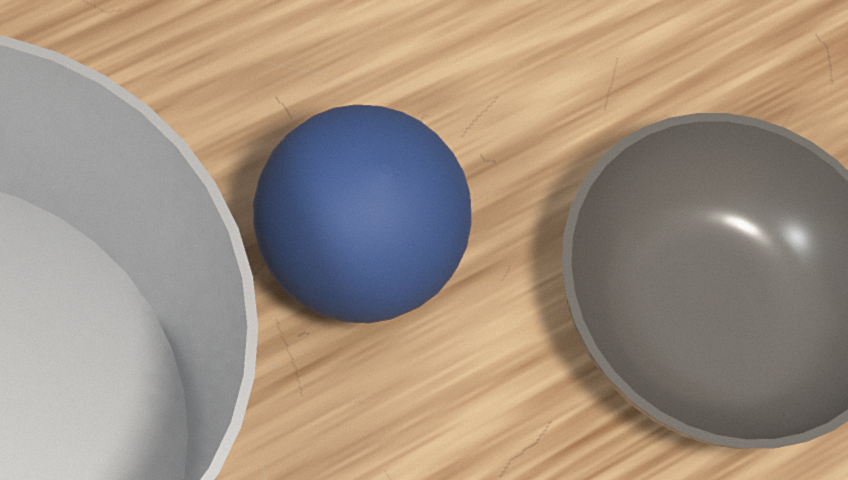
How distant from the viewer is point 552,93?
0.949 metres

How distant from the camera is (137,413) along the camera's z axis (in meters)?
0.869

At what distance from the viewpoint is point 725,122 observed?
3.025 ft

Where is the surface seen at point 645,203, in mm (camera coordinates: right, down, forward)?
(71, -12, 929)

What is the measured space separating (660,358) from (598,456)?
3.9 cm

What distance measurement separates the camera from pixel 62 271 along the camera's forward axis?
88.2cm

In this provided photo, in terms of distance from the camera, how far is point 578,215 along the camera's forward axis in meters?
0.897

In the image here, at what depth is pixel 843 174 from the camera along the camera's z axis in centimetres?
92.4

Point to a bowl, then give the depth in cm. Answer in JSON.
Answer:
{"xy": [716, 279], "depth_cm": 93.2}

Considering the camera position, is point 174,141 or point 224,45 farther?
point 224,45

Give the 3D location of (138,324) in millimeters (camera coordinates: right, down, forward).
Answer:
(-87, 26, 881)

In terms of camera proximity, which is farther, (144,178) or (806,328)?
(806,328)

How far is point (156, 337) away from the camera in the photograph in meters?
0.880

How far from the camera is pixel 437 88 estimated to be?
940mm

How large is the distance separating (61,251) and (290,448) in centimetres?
9.3

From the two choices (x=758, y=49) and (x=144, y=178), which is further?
(x=758, y=49)

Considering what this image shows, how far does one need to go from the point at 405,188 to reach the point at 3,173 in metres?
0.125

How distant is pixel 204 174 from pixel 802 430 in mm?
213
